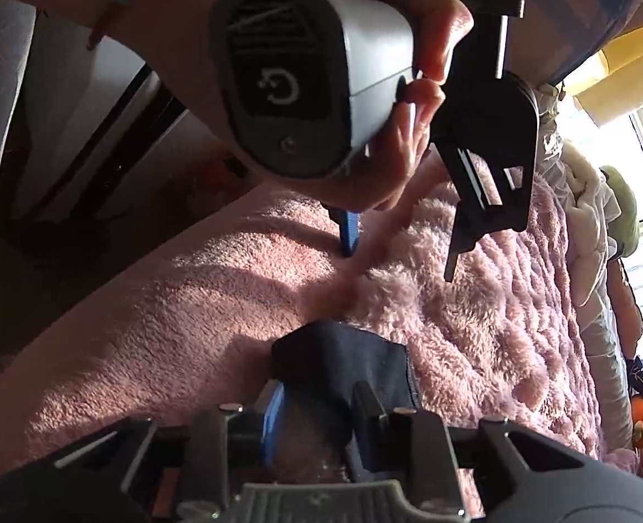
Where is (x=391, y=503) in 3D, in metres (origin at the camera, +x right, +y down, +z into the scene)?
(0.011, 0.039, 0.058)

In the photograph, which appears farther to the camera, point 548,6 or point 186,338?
point 548,6

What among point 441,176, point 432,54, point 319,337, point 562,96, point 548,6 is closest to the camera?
point 432,54

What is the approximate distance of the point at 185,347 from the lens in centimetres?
15.5

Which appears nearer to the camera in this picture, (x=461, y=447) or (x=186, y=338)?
(x=461, y=447)

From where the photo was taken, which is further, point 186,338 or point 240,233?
point 240,233

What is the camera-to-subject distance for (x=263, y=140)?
0.09 meters

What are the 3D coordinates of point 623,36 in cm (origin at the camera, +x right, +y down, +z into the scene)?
(80.6, -62.6, 76.9)

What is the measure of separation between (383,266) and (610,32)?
38.01 inches

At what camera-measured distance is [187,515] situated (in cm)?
5.4

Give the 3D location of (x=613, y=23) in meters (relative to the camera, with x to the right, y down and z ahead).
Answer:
(0.693, -0.587, 0.686)

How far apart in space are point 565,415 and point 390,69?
576 mm

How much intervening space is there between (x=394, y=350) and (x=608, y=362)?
1.25 meters

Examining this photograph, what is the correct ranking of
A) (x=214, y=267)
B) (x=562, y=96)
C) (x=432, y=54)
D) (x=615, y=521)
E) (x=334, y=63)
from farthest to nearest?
(x=562, y=96) → (x=214, y=267) → (x=432, y=54) → (x=334, y=63) → (x=615, y=521)

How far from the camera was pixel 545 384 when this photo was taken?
1.315ft

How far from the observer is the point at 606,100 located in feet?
2.84

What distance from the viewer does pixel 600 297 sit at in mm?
1006

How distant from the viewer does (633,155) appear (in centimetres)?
143.0

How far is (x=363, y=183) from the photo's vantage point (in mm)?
117

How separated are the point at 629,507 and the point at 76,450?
4.13 inches

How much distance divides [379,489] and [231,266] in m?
0.15

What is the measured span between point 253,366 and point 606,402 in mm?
1370

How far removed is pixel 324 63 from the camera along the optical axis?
0.07 meters
